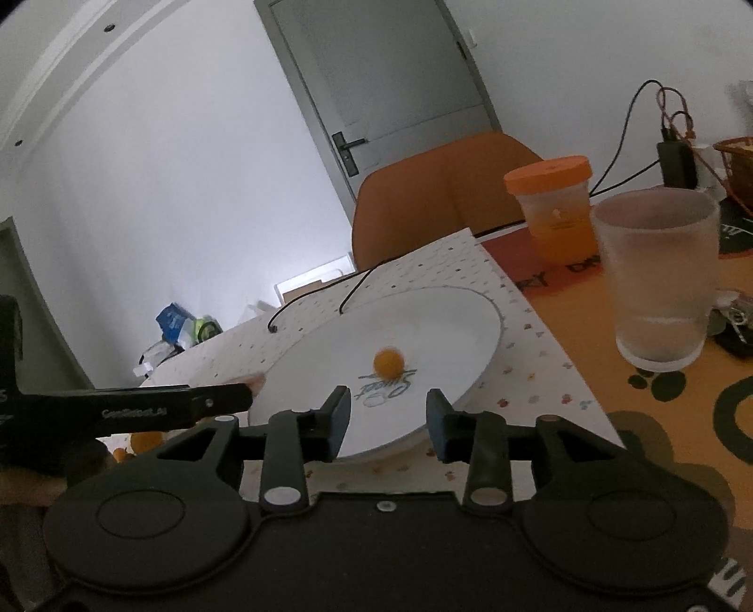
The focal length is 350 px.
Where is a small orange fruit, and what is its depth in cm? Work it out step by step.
Pixel: (388, 362)
Endpoints: (389, 347), (389, 380)
Apparent span = 380 - 347 = 33 px
Real span ≈ 2.7 cm
Distance from the camera = focal length · real span / apparent span = 350 · 2.7 / 33 = 28.6 cm
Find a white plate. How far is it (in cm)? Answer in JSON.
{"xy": [445, 332], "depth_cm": 29.1}
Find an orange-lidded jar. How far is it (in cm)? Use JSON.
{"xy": [550, 189], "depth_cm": 30.6}
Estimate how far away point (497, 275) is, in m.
0.37
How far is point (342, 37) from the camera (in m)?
1.32
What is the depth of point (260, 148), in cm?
156.3
